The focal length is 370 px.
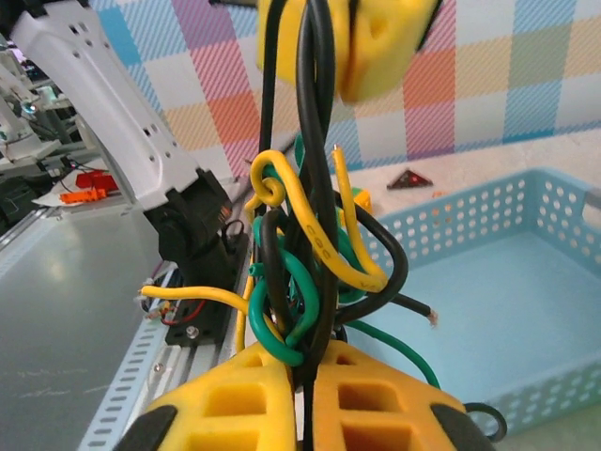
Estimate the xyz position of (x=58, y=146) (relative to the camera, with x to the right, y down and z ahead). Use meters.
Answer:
(-0.794, -0.270, 1.223)

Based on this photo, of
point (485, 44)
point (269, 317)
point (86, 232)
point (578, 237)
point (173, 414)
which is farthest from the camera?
point (86, 232)

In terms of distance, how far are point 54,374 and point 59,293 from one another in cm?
17.1

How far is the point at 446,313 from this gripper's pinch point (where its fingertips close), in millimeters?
318

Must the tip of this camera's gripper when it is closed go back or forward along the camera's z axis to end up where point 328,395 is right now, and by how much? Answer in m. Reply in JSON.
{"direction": "back", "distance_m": 0.026}

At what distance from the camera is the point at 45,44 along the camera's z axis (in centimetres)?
32.0

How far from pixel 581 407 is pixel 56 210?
95.6 cm

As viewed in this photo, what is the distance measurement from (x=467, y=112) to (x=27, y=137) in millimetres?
1253

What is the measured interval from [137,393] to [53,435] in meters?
0.084

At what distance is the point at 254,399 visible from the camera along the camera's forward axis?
69 mm

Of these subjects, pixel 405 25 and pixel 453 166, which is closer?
pixel 405 25

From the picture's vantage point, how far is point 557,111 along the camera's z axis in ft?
2.128

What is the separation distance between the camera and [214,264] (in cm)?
43.9

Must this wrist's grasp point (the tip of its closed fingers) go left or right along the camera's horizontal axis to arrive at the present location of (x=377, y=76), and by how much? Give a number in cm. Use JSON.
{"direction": "right", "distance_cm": 2.1}

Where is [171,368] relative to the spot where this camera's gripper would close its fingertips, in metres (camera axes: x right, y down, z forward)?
(-0.135, 0.117, 0.300)

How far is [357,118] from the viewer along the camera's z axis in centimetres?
67.4

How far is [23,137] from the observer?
3.728 feet

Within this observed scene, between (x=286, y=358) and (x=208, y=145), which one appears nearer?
(x=286, y=358)

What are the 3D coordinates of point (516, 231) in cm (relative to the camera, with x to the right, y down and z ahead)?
(26.1, 0.6, 43.4)

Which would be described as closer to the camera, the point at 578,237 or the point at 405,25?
the point at 405,25

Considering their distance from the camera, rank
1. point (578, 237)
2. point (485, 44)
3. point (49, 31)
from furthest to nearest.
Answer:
1. point (485, 44)
2. point (578, 237)
3. point (49, 31)

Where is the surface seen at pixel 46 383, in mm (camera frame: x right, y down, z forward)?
(-283, 178, 414)

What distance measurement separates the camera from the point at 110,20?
607mm

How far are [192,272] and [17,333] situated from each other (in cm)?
28.5

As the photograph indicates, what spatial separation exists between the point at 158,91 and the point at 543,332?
0.677 metres

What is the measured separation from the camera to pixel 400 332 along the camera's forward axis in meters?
0.363

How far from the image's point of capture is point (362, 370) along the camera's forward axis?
0.246ft
